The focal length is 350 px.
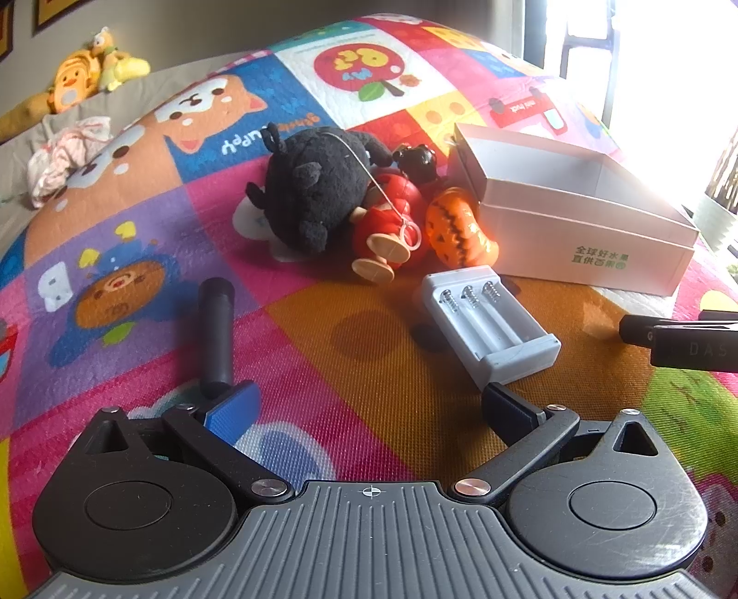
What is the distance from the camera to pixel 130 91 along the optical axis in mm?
805

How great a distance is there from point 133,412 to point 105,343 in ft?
0.230

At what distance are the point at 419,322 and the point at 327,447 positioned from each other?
3.60 inches

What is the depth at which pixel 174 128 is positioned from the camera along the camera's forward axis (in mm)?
318

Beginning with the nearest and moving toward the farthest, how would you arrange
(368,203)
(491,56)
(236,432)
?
(236,432) → (368,203) → (491,56)

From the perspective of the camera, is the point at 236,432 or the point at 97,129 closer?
the point at 236,432

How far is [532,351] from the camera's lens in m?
0.158

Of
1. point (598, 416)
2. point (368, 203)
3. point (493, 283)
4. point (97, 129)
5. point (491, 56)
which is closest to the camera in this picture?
point (598, 416)

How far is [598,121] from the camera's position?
490 millimetres

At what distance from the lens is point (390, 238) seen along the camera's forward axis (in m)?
0.195

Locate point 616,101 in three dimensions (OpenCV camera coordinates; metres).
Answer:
(2.000, -1.655, 1.881)

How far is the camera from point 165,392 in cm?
15.5

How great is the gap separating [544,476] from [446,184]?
0.811 feet

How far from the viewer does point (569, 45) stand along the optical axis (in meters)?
2.054

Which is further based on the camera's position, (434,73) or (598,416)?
(434,73)

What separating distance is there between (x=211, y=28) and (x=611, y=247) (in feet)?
4.542

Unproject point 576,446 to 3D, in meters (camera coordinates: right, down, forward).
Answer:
(0.062, 0.042, 0.083)

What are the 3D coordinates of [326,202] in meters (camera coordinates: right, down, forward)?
(-0.027, -0.065, 0.213)

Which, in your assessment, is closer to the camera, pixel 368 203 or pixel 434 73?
pixel 368 203

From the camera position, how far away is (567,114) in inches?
18.31

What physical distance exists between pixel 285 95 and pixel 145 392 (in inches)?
15.29

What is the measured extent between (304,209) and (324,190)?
0.69 inches

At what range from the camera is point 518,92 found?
0.441 m
